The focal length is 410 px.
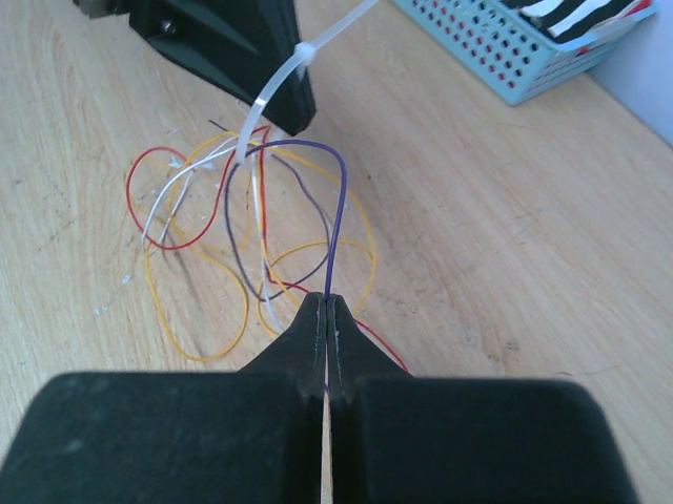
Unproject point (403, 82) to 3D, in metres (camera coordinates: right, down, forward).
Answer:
(0.073, -0.194, 0.462)

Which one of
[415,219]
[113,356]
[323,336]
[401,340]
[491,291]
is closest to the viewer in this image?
[323,336]

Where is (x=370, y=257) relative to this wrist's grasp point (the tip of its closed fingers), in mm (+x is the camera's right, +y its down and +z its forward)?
(32, -15, 194)

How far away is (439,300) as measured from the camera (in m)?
0.333

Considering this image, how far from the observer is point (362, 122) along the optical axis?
421mm

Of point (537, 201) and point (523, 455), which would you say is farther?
point (537, 201)

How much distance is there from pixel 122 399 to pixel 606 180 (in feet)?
1.674

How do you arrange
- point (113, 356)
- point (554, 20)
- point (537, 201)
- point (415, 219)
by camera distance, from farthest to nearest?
1. point (554, 20)
2. point (537, 201)
3. point (415, 219)
4. point (113, 356)

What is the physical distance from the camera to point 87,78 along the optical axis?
39.4 centimetres

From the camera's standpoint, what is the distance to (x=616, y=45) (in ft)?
1.697

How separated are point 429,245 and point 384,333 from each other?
9.3 centimetres

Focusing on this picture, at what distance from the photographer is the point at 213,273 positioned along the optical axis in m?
0.315

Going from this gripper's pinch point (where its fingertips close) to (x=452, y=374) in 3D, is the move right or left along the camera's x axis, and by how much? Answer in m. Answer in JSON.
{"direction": "right", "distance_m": 0.090}

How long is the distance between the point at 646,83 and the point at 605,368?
1.312 feet

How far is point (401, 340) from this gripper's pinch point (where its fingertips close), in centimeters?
17.7

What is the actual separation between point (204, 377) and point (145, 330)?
28.3 centimetres

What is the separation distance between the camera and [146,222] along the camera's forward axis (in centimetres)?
32.7

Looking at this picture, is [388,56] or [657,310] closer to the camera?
[657,310]

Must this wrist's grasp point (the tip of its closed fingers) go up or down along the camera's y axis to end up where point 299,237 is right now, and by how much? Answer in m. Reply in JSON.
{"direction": "up", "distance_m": 0.032}

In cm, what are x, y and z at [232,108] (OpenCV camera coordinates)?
(-10.3, -14.3, 40.2)

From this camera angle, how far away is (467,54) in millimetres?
479

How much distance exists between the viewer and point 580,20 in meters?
0.465

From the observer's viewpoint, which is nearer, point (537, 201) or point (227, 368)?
point (227, 368)

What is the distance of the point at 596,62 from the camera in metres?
0.531

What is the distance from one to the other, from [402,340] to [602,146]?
1.134ft

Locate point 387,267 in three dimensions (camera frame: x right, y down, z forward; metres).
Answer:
(0.040, 0.010, 0.341)

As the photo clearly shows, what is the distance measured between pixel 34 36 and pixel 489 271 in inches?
19.58
